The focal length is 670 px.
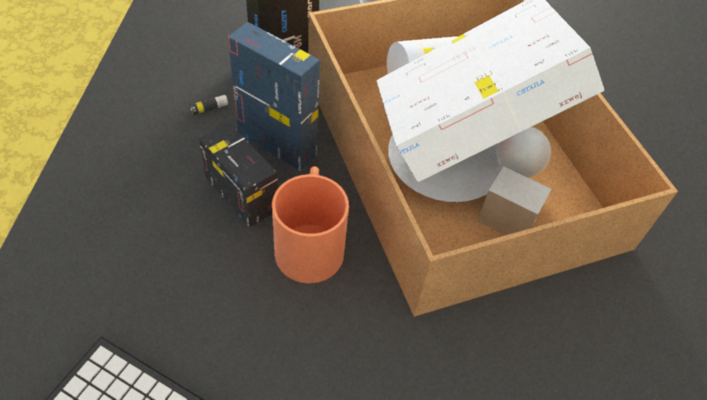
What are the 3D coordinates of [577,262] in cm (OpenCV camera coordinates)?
(26.8, 7.4, 80.4)

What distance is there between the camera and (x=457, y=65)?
74.3 centimetres

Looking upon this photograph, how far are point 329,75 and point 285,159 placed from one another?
123mm

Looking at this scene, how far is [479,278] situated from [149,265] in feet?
1.240

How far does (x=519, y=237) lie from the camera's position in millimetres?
694

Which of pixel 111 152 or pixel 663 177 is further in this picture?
pixel 111 152

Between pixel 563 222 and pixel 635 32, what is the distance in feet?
1.796

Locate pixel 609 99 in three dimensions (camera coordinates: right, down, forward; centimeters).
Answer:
(38.0, -14.9, 99.8)

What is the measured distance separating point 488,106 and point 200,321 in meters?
0.387

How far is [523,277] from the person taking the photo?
78.4 cm

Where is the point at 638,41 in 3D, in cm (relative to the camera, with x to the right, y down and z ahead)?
(45.9, -25.6, 108.3)

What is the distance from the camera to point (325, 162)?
2.917 ft

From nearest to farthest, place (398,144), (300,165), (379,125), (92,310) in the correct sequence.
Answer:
(398,144), (92,310), (300,165), (379,125)

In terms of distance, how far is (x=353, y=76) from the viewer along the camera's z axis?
98.7 cm

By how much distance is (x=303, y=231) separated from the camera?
81.7 centimetres

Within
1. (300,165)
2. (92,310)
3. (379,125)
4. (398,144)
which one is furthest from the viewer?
(379,125)

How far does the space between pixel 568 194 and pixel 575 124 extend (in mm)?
93

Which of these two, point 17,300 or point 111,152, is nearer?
point 17,300

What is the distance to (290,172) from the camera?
2.874ft

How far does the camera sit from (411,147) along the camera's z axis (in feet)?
2.271

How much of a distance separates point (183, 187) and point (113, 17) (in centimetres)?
142.3

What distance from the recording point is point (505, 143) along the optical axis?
0.836 m

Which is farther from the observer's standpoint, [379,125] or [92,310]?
[379,125]
